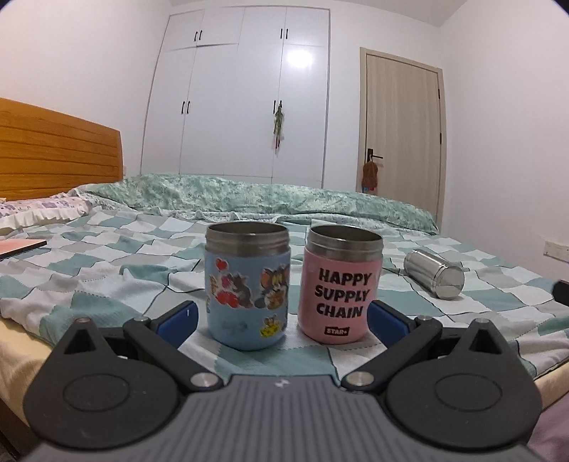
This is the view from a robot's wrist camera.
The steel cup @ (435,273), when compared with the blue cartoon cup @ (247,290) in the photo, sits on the right.
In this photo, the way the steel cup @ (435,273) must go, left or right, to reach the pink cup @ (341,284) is left.
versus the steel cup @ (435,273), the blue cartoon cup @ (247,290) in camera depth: closer
